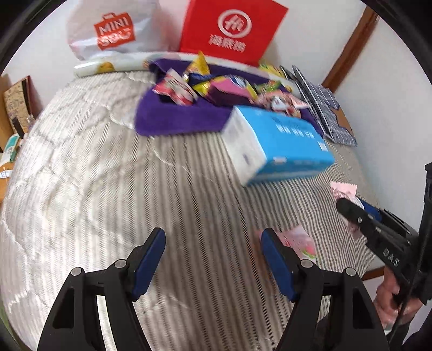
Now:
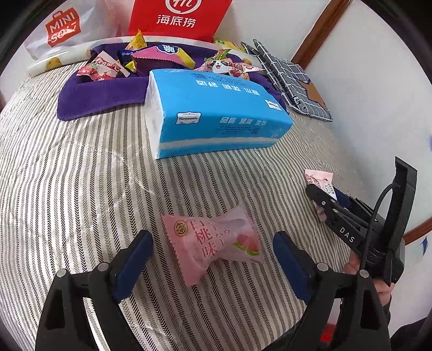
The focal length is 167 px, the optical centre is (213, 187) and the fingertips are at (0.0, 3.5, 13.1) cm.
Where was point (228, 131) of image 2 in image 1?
[295, 168]
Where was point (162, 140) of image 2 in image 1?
[256, 174]
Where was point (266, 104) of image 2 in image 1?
[319, 147]
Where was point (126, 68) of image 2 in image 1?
[194, 91]
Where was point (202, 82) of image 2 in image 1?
[280, 127]
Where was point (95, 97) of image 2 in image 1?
[179, 121]
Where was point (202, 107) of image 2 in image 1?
[286, 152]
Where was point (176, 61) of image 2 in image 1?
[248, 96]
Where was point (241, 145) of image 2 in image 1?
[297, 176]
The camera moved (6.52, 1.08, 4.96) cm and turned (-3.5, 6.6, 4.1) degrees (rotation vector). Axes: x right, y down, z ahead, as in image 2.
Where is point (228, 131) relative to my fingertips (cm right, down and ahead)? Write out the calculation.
Same point in image 1: (295, 168)
Lens distortion: too large to triangulate
Depth by eye: about 15.1 cm
Right of the camera: about 1.4 cm
Down from the camera: about -5.3 cm
Offset = (right, down, depth) - fingertips = (1.4, -5.3, 15.1) - (0.0, 3.5, 13.1) = (1.4, -8.8, 2.0) cm
Between the fingers? no
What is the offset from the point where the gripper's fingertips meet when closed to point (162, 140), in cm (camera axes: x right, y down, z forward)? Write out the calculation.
Same point in image 1: (256, 174)
Lens distortion: small
With the camera's turn undone = (256, 174) rotated by (3.5, -6.6, -4.1) degrees = (235, 162)
Parallax in x = 235 - 162 = 73 px
Pixels from centre = 235 - 213 = 22 px
Depth = (focal length * move right - pixels from centre * move ahead) / parallax = (167 * 6.52 - 22 * 4.96) / 73 = (1088.84 - 109.12) / 73 = 979.72 / 73 = 13.4 cm
Right of the camera: about -4.4 cm
Down from the camera: about -4.0 cm
Offset = (right, down, depth) - fingertips = (-4.4, -4.0, 13.4) - (0.0, 3.5, 13.1) = (-4.4, -7.5, 0.3) cm
Between the fingers? no
